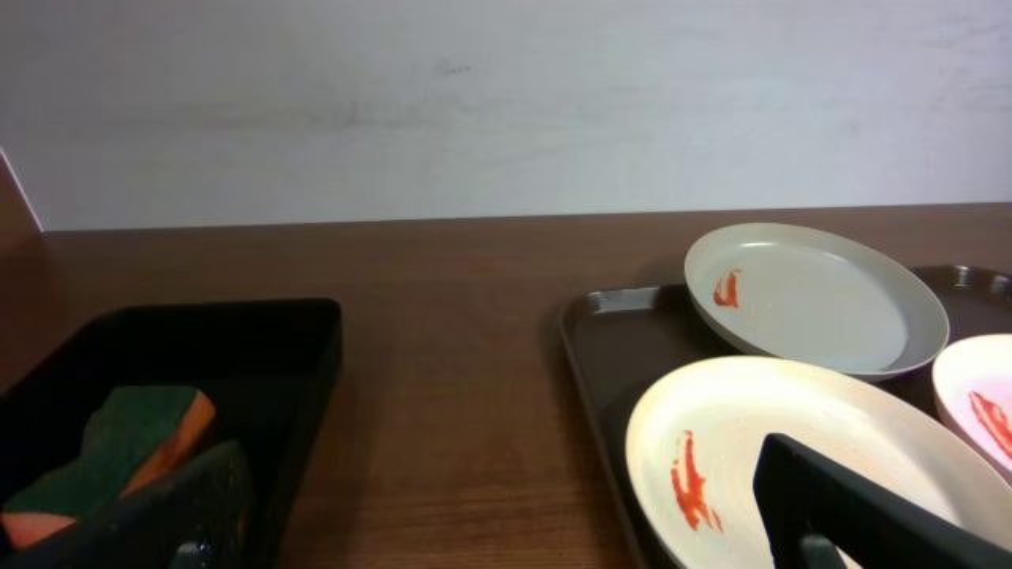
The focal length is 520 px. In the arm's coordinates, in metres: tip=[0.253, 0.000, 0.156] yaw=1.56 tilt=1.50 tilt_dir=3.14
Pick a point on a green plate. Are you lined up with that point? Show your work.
Green plate: pixel (815, 296)
Going straight down, the gripper lands: below the image
Error right in the image ≈ 0.254 m
Error up in the image ≈ 0.302 m
Image right, in the arm's axes = (cos(yaw), sin(yaw)) = (cos(1.56), sin(1.56)) = (0.011, 1.000)
Image up, in the arm's axes = (-sin(yaw), cos(yaw)) = (-1.000, 0.011)
Move = error right × image right + error up × image up = 0.254 × (0.011, 1.000) + 0.302 × (-1.000, 0.011) = (-0.299, 0.257) m
Goal = tip + move = (0.253, 0.000) + (-0.299, 0.257) = (-0.046, 0.257) m
Length of the move = √((-0.299)² + 0.257²) = 0.394 m
Lined up (within 0.02 m)? 0.394 ≥ 0.02, so no
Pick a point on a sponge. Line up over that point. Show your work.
Sponge: pixel (117, 459)
Going straight down, the gripper lands: below the image
Error right in the image ≈ -0.213 m
Error up in the image ≈ 0.124 m
Image right, in the arm's axes = (cos(yaw), sin(yaw)) = (cos(1.56), sin(1.56)) = (0.011, 1.000)
Image up, in the arm's axes = (-sin(yaw), cos(yaw)) = (-1.000, 0.011)
Move = error right × image right + error up × image up = -0.213 × (0.011, 1.000) + 0.124 × (-1.000, 0.011) = (-0.126, -0.212) m
Goal = tip + move = (0.253, 0.000) + (-0.126, -0.212) = (0.127, -0.212) m
Length of the move = √((-0.126)² + (-0.212)²) = 0.247 m
Lined up to begin with (within 0.02 m)? 0.247 ≥ 0.02, so no
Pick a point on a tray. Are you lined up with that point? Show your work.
Tray: pixel (301, 342)
Going straight down, the gripper lands: below the image
Error right in the image ≈ -0.160 m
Error up in the image ≈ 0.247 m
Image right, in the arm's axes = (cos(yaw), sin(yaw)) = (cos(1.56), sin(1.56)) = (0.011, 1.000)
Image up, in the arm's axes = (-sin(yaw), cos(yaw)) = (-1.000, 0.011)
Move = error right × image right + error up × image up = -0.160 × (0.011, 1.000) + 0.247 × (-1.000, 0.011) = (-0.249, -0.157) m
Goal = tip + move = (0.253, 0.000) + (-0.249, -0.157) = (0.004, -0.157) m
Length of the move = √((-0.249)² + (-0.157)²) = 0.294 m
Lined up (within 0.02 m)? 0.294 ≥ 0.02, so no
